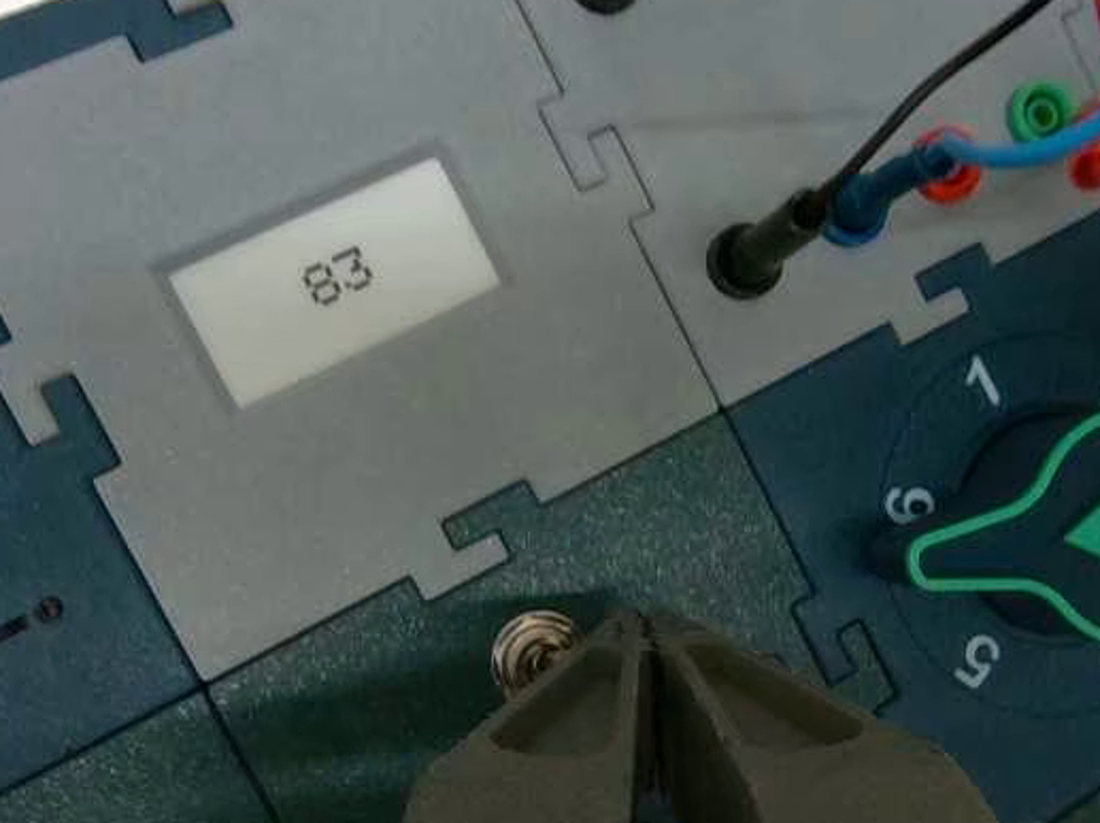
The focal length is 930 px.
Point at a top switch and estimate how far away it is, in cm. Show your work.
Position in the image: (532, 647)
Edge pixels: (494, 673), (565, 612)
Size in the image = √((565 − 494)² + (673 − 612)²) = 94 px
True size ≈ 1.6 cm
Distance from the camera = focal length × true size ÷ size in the image = 930 × 1.6 ÷ 94 = 15.8 cm
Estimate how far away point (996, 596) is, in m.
0.167
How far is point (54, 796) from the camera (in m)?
0.143
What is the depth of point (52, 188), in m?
0.145
